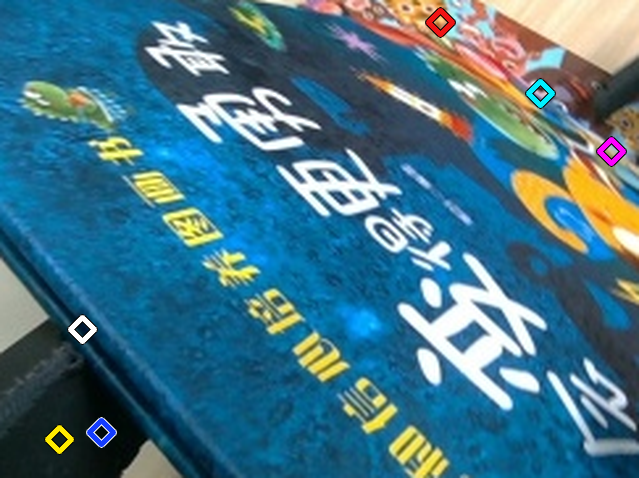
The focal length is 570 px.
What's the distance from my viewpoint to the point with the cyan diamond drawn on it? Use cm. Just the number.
31.9
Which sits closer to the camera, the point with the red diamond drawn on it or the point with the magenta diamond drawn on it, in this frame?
point with the magenta diamond drawn on it
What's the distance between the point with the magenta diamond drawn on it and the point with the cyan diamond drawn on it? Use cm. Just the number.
5.8
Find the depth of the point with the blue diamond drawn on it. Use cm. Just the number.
7.3
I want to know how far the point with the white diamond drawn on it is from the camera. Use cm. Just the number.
6.8
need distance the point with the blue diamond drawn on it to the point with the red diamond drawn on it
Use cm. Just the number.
32.8
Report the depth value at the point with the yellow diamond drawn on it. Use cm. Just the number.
6.5
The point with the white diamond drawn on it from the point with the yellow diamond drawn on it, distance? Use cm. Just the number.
1.2
